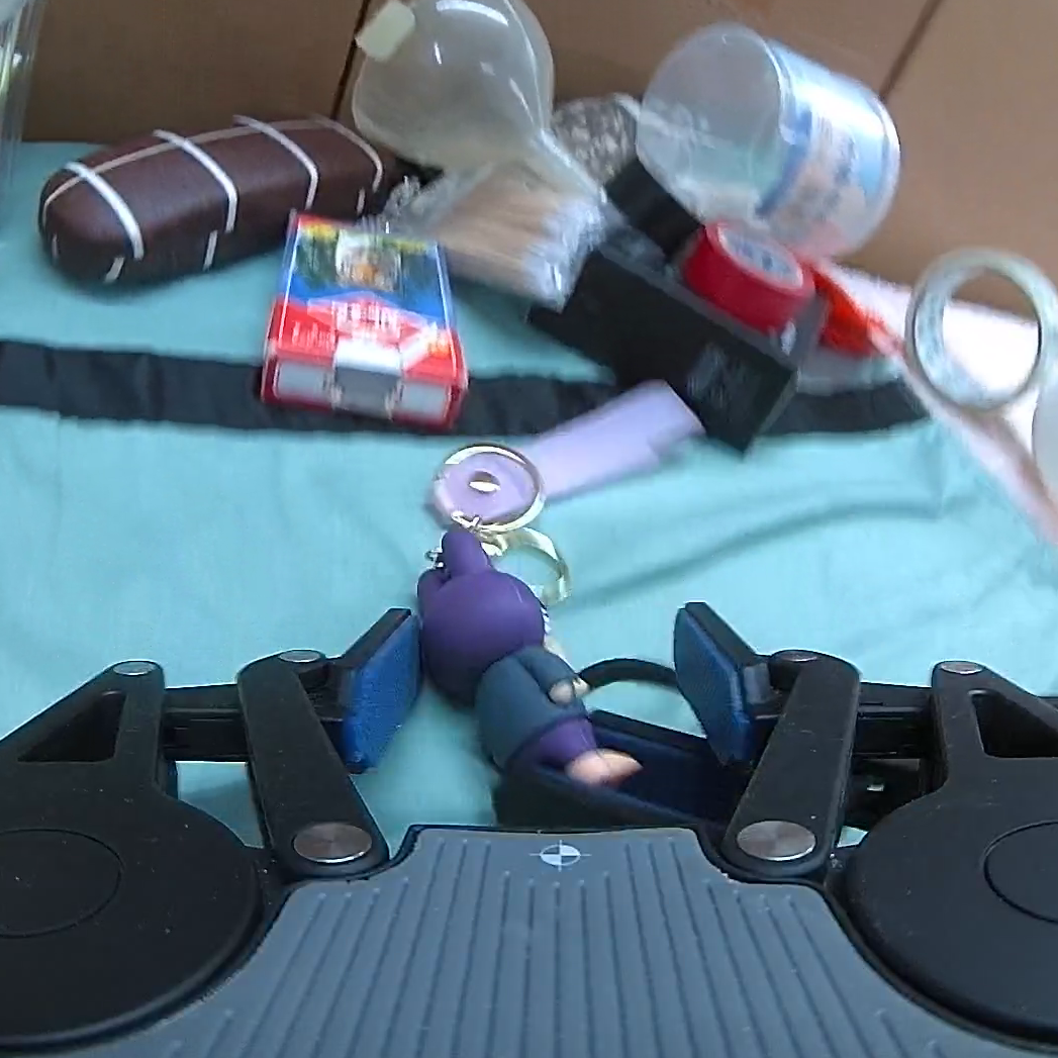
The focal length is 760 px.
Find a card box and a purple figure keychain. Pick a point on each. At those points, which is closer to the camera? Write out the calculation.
Card box: pixel (368, 323), depth ≈ 22.5 cm
Purple figure keychain: pixel (499, 655), depth ≈ 14.2 cm
Depths: 14.2 < 22.5
Answer: purple figure keychain
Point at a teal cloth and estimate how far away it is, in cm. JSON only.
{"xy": [19, 565], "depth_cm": 13.8}
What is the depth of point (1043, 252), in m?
0.625
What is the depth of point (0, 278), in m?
0.195
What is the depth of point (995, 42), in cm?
41.4
